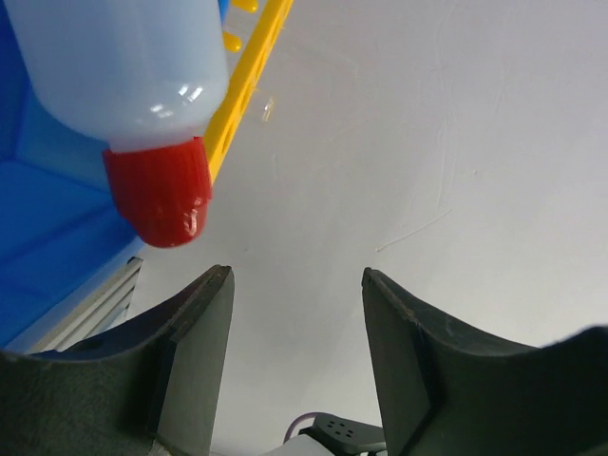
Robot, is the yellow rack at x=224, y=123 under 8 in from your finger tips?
yes

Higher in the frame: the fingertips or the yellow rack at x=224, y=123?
the yellow rack at x=224, y=123

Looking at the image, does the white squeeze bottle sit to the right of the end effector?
no

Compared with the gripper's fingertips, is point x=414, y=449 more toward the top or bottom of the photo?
bottom

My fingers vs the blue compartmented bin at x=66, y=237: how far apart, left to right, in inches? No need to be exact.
left by 3 in

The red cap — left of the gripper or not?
yes

